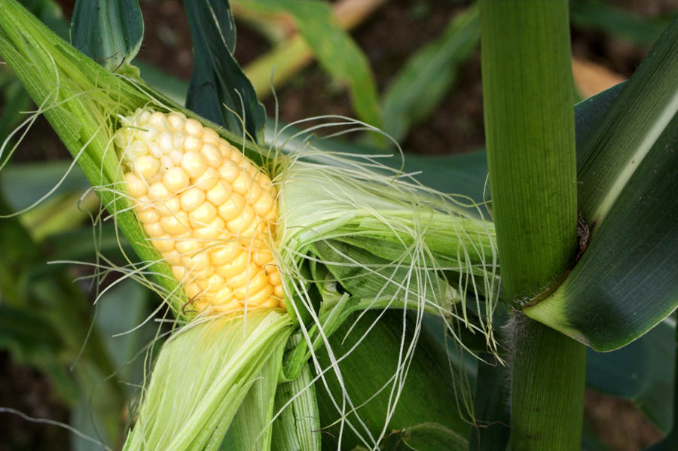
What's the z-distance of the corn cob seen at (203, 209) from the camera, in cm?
I'd estimate 31.0 cm.

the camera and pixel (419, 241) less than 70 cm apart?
Yes.

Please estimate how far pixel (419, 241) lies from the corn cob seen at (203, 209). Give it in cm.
approx 7.8 cm

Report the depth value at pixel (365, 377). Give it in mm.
330 mm or so.

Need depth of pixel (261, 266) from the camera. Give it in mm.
321 mm, roughly.

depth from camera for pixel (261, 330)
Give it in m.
It's about 0.313 m away.

